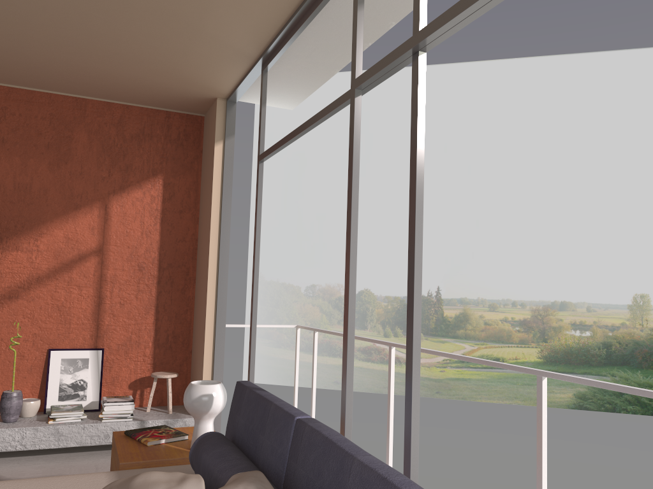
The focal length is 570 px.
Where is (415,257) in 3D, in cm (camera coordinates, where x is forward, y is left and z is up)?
(219, -34, -5)

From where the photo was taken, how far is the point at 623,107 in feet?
65.3

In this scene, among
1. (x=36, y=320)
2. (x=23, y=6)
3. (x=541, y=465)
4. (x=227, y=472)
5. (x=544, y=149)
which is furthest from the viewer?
(x=544, y=149)

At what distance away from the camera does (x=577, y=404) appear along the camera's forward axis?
19452mm

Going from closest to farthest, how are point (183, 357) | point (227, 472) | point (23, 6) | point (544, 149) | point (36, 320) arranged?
1. point (227, 472)
2. point (23, 6)
3. point (36, 320)
4. point (183, 357)
5. point (544, 149)

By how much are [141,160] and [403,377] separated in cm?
1739

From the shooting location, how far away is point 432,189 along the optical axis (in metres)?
21.5

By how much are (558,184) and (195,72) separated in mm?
18277

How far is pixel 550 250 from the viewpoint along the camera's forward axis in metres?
20.1

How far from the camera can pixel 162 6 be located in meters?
3.55

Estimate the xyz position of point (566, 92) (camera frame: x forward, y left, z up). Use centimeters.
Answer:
(2049, -870, 553)

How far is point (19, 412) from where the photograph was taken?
15.1ft

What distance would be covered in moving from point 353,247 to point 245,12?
1882 mm

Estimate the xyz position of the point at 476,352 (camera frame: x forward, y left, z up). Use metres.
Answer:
(20.54, -5.45, -3.93)

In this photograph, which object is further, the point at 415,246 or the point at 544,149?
the point at 544,149

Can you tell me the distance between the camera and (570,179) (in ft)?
66.2

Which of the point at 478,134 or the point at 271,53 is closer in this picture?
the point at 271,53

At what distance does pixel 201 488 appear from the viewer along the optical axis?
1750 mm

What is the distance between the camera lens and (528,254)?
20349 mm

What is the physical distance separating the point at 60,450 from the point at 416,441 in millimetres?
3819

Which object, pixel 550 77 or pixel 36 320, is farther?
pixel 550 77

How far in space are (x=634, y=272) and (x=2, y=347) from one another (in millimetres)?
19664

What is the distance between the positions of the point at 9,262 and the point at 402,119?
18.8 m
